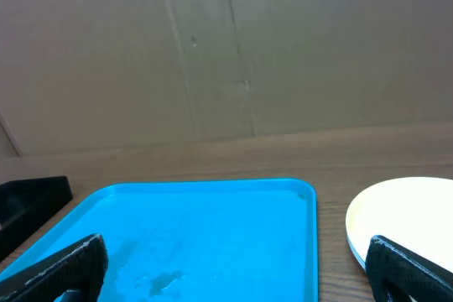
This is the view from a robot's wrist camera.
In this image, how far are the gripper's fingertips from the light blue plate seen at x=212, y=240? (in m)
0.287 m
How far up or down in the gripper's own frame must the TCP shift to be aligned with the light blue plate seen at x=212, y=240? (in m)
0.192 m down
